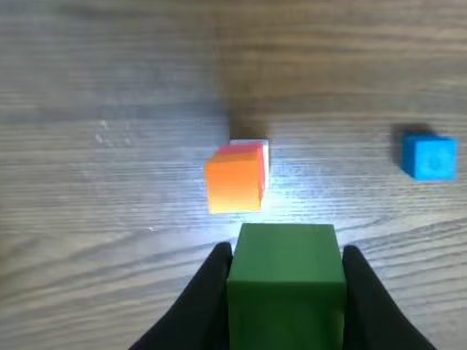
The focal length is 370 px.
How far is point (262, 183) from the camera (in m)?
0.21
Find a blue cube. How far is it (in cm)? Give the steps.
Pixel: (428, 149)
Endpoints: (428, 181), (430, 135)
Size in pixels = sqrt((430 - 428)^2 + (181 - 135)^2) = 46 px
Actual size: about 2.9 cm
Distance = focal length * actual size / size in pixels = 370 * 2.9 / 46 = 23.3 cm
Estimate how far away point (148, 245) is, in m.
0.27
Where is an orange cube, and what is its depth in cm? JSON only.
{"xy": [234, 169], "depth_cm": 18.2}
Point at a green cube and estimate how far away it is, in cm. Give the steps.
Pixel: (286, 275)
Endpoints: (227, 287), (346, 287)
Size in pixels = 346 - 227 = 119 px
Actual size: about 2.6 cm
Distance = focal length * actual size / size in pixels = 370 * 2.6 / 119 = 8.1 cm
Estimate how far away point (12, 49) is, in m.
0.25
